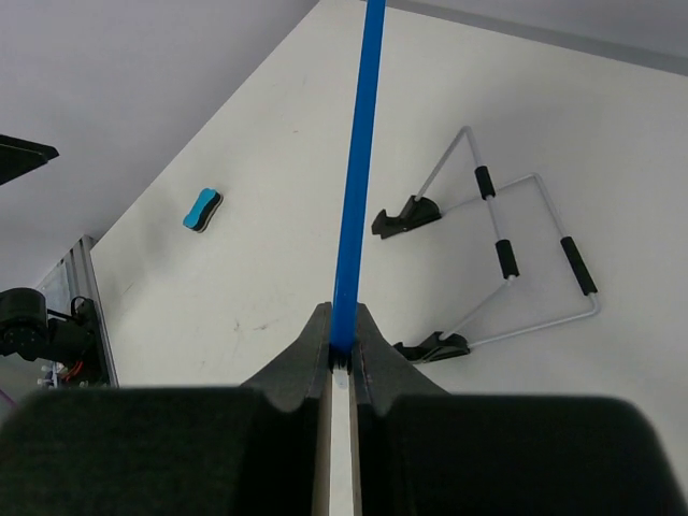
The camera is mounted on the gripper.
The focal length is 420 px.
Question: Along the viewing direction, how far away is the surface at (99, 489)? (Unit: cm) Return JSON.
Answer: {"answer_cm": 3.0}

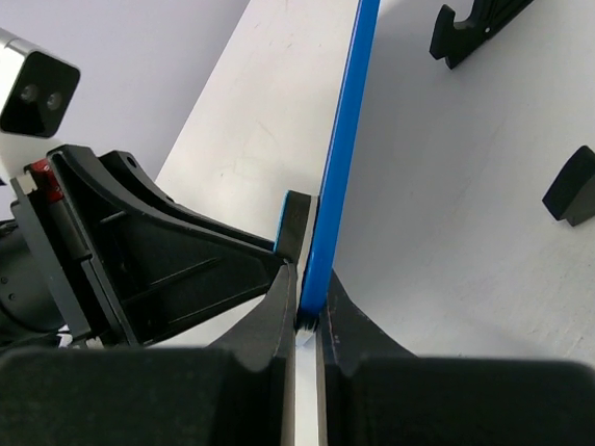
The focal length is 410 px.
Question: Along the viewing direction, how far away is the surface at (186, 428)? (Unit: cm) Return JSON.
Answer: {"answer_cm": 3.1}

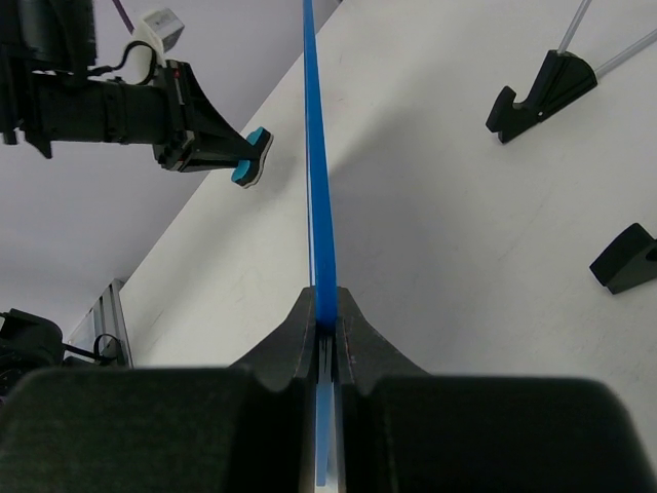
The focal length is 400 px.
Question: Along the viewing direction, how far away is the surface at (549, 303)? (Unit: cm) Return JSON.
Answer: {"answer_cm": 22.4}

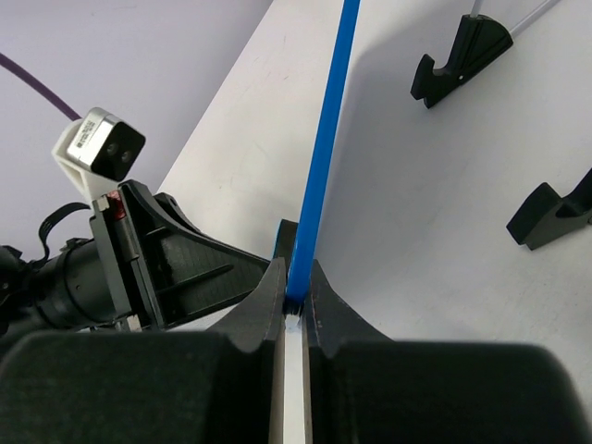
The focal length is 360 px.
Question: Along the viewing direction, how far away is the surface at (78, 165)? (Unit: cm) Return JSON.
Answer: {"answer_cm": 24.6}

